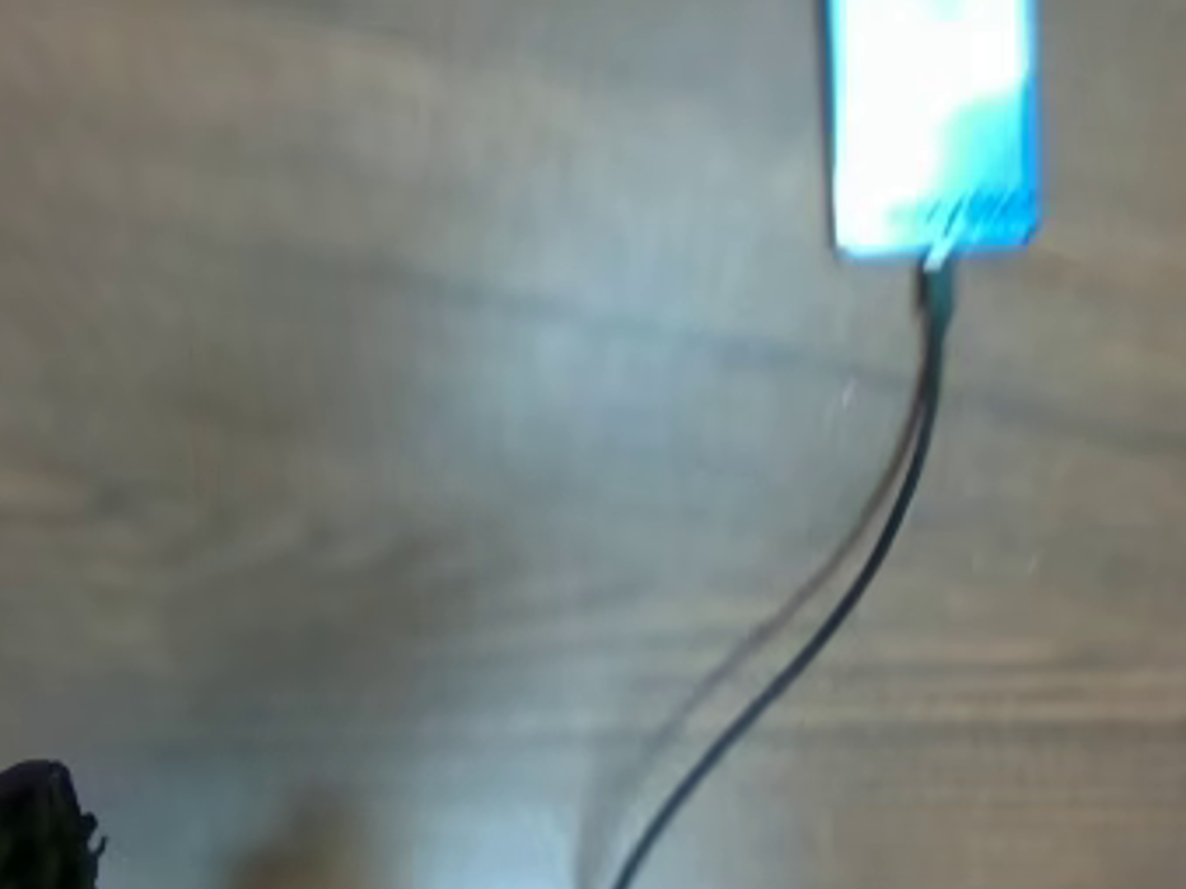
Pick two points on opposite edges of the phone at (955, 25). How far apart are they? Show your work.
True size ≈ 7.5 cm
Edge pixels: (829, 29), (1032, 24)
Apparent size = sqrt((1032 - 829)^2 + (29 - 24)^2) = 203 px
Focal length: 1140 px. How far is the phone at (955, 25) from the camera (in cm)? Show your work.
Distance = focal length * true size / apparent size = 1140 * 7.5 / 203 = 42.1 cm
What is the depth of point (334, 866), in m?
0.390
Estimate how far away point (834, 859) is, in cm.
42.1
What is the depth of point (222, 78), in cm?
37.0
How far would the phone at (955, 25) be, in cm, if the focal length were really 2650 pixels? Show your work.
Distance = focal length * true size / apparent size = 2650 * 7.5 / 203 = 97.9 cm
